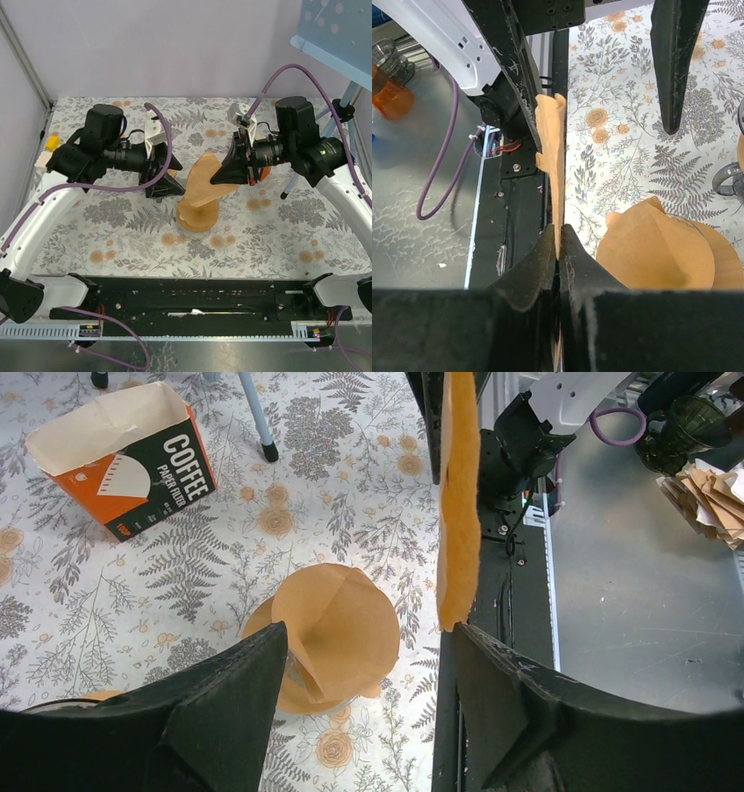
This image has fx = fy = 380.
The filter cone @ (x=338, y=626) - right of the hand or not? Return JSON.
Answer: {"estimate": false}
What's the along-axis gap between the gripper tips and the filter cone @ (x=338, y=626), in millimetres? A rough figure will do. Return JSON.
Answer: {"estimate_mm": 110}
